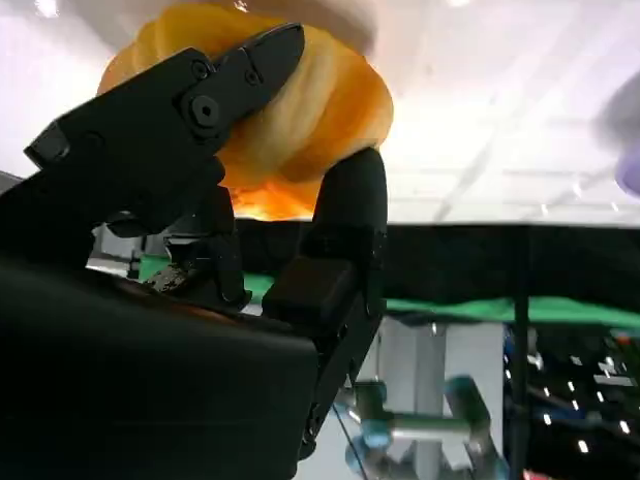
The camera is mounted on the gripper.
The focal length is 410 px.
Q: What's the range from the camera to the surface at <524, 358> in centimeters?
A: 73.2cm.
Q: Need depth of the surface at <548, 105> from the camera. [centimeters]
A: 19.3cm.
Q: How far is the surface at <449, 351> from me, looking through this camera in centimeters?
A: 160.5cm.
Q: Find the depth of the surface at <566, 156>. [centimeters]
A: 25.4cm.
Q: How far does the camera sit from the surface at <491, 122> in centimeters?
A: 21.5cm.
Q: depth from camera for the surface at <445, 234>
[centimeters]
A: 79.2cm.
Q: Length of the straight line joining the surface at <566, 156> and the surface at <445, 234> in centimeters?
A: 54.7cm.
